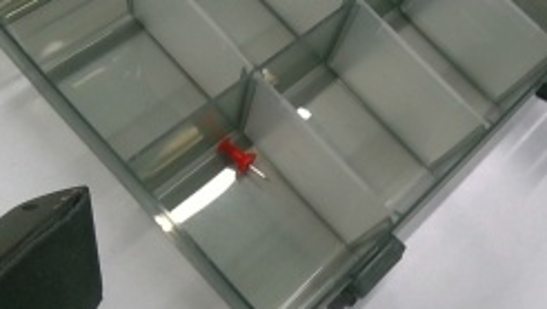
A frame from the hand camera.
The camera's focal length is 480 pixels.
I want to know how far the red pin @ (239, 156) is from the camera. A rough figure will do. 180 millimetres, roughly.
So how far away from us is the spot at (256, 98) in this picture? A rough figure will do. Close to 161 millimetres.
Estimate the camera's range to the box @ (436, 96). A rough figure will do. The depth is 169 millimetres.
